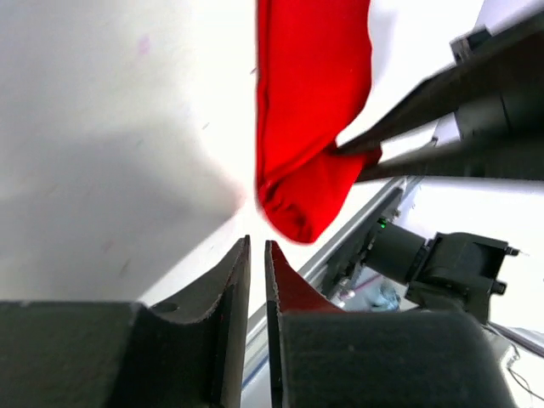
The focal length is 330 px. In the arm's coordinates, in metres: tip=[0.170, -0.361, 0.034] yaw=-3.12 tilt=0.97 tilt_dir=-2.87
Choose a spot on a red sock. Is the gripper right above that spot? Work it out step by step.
Red sock: pixel (314, 42)
Where the gripper would land: (216, 223)
Gap right in the image ~ 0.063 m
Gap up in the image ~ 0.071 m
Image right, in the arm's axes = (cos(yaw), sin(yaw)) = (cos(-3.12), sin(-3.12)) = (-1.000, -0.022)
Image up, in the arm's axes = (-sin(yaw), cos(yaw)) = (0.022, -1.000)
Move = gap right * image right + gap up * image up = 0.063 * (-1.000, -0.022) + 0.071 * (0.022, -1.000) = (-0.061, -0.072) m
Target = tip + move = (0.170, -0.361) + (-0.061, -0.072) = (0.109, -0.433) m
Length of the move = sqrt((-0.061)**2 + (-0.072)**2) = 0.094 m
Lined up (within 0.02 m)? 0.094 >= 0.02, so no
